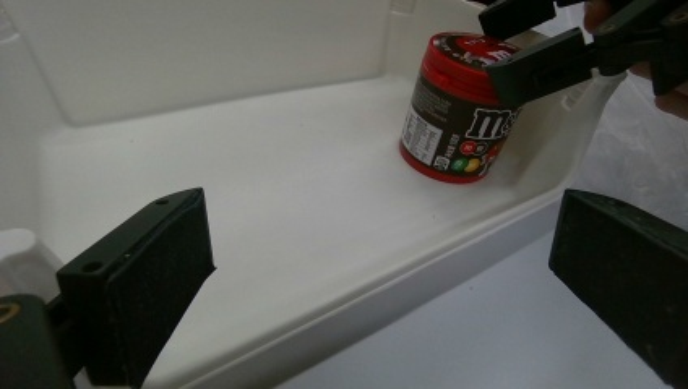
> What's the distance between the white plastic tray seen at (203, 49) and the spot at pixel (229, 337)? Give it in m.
Around 0.192 metres.
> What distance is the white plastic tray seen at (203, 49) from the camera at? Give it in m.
About 0.241 metres from the camera.
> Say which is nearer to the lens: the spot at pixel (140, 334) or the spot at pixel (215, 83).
The nearer one is the spot at pixel (140, 334).
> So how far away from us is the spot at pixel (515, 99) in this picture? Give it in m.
I'd estimate 0.165 metres.
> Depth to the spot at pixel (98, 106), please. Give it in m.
Around 0.225 metres.
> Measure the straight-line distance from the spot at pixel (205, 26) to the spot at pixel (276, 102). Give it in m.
About 0.071 metres.
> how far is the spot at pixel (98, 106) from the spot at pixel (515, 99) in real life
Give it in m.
Straight line: 0.247 metres.
